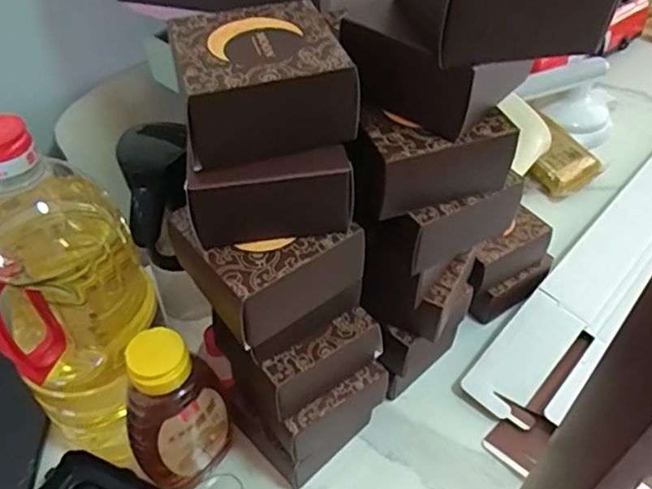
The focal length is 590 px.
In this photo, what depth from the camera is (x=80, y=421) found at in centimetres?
45.5

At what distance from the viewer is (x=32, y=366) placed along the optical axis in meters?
0.394

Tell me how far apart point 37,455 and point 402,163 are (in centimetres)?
37.5

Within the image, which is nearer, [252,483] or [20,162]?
[20,162]

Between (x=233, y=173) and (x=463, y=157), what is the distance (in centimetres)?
13.3

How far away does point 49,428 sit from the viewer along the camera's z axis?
0.490 metres

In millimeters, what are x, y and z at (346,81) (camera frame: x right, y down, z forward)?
(10, -84, 301)

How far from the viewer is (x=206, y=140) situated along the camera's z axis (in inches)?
11.91

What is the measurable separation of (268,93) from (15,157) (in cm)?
14.6

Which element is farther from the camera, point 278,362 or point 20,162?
point 278,362

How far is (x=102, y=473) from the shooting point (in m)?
0.460

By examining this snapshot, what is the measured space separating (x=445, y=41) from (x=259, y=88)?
0.094 m

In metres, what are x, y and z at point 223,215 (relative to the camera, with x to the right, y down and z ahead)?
(-0.057, -0.016, 0.327)

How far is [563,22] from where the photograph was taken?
293 mm

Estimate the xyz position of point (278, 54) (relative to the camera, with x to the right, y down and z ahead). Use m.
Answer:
(-0.025, -0.100, 0.307)

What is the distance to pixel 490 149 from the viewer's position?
344 mm

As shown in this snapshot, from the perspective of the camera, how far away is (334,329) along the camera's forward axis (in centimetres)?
40.6

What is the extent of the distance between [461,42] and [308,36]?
0.083 metres

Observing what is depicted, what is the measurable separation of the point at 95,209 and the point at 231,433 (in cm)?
21.5

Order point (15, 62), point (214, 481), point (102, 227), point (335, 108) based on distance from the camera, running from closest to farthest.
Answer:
point (335, 108) < point (102, 227) < point (214, 481) < point (15, 62)

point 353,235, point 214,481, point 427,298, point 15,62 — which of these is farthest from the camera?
point 15,62

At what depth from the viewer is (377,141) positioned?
1.087 feet
